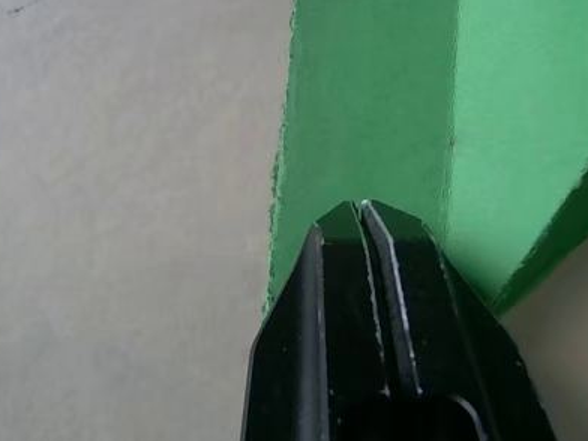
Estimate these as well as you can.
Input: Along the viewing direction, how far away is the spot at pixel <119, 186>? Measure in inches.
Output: 4.6 in
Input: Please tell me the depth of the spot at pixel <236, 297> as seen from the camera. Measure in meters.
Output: 0.107 m
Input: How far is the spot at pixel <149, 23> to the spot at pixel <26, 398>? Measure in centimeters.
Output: 8.0 cm
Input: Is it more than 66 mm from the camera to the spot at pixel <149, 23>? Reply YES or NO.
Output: YES
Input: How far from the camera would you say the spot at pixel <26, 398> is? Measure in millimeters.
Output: 106 mm
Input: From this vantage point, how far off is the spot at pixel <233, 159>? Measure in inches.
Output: 4.6 in
